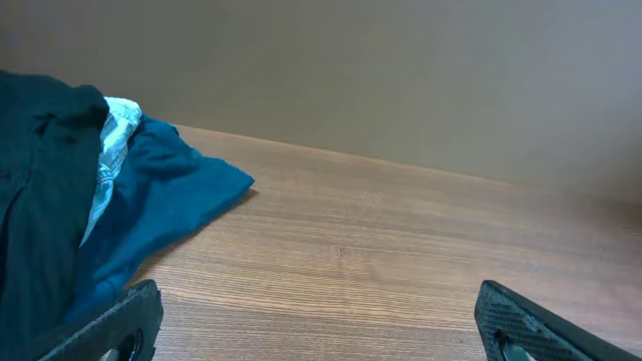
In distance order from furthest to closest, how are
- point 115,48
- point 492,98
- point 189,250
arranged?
1. point 492,98
2. point 115,48
3. point 189,250

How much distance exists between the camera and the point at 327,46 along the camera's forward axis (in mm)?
538

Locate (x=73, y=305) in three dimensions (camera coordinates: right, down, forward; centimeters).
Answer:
(-18.0, 9.0, 23.4)

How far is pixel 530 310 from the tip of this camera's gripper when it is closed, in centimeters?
5.3

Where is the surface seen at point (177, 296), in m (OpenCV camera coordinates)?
(-0.128, 0.102, 0.285)

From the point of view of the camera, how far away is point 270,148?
58.5 cm

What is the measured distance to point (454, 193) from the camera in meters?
0.588

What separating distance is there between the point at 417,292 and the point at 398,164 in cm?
33.2

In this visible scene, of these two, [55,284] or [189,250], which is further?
[189,250]

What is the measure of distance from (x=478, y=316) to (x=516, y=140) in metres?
0.657

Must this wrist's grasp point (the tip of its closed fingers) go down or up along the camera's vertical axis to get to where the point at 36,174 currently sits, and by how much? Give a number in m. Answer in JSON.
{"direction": "up", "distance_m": 0.039}

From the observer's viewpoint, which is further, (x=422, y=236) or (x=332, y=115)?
(x=332, y=115)

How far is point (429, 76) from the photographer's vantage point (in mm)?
570

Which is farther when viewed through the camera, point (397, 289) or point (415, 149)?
point (415, 149)

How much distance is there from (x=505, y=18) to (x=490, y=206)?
0.313 m

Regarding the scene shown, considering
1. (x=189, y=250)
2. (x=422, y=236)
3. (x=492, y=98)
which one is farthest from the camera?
(x=492, y=98)

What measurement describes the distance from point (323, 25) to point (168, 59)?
10.40 inches

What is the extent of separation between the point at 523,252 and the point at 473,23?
14.49 inches

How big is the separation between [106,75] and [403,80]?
1.677 ft

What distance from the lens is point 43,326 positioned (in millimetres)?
193

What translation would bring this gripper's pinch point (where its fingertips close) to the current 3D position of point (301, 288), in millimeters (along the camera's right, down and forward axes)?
(-19, 73, 228)

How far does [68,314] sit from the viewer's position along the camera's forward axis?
0.751 feet

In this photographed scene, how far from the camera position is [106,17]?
0.503m

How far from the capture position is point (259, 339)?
267 millimetres

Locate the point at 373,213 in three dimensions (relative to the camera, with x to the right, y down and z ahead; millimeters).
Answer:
(75, 46, 472)

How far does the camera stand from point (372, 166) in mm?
612

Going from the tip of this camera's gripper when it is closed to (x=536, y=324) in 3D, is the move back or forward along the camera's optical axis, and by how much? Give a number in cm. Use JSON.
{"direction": "back", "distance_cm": 2.6}
